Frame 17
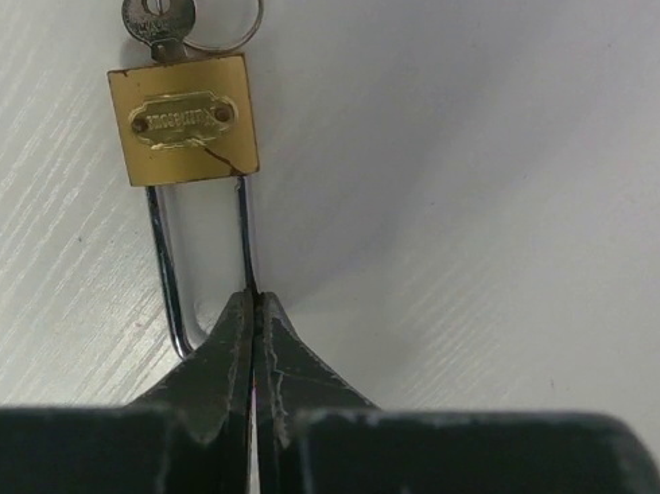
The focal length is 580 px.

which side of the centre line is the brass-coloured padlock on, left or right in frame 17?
left

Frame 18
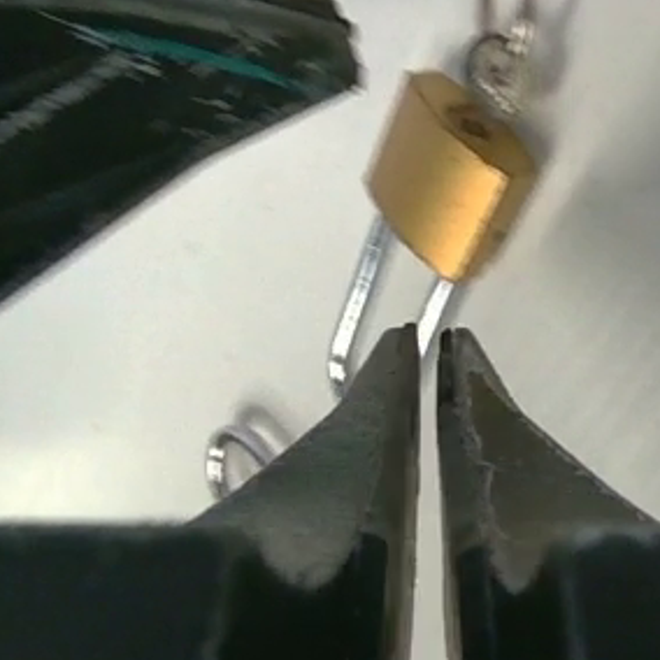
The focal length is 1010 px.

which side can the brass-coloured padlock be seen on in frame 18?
right

